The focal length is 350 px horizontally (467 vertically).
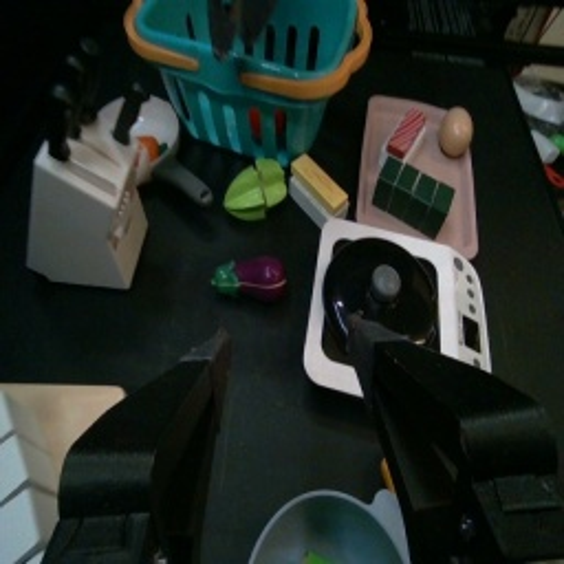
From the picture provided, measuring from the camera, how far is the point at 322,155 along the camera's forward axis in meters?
0.449

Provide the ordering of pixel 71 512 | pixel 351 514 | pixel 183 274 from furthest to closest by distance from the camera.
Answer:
1. pixel 183 274
2. pixel 351 514
3. pixel 71 512

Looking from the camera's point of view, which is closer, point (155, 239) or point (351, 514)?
point (351, 514)

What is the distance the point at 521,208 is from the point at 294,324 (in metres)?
0.315

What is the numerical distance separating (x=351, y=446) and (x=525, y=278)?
10.08 inches

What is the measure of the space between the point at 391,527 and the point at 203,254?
26.0cm

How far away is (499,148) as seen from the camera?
467 mm

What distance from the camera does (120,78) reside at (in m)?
0.507

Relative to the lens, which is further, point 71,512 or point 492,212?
point 492,212

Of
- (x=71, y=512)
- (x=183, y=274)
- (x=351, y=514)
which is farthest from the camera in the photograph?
(x=183, y=274)

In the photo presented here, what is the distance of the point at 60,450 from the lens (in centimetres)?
20.5

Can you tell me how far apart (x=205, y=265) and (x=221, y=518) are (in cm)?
18.5

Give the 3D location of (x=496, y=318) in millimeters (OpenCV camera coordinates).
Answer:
(230, 27, 370)

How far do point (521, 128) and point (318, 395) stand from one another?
42.0 centimetres

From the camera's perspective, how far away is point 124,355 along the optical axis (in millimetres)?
332

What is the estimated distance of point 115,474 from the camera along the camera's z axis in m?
0.069

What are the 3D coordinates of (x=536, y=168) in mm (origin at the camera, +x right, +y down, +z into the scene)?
(339, -116, 457)

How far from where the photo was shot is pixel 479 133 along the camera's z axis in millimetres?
477

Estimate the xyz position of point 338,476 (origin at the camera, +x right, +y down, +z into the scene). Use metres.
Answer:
(0.049, 0.127, 0.304)

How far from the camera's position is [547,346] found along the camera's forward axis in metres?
0.361

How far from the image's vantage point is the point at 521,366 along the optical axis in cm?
35.0

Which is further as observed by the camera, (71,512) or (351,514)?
(351,514)

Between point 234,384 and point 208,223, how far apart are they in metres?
0.141
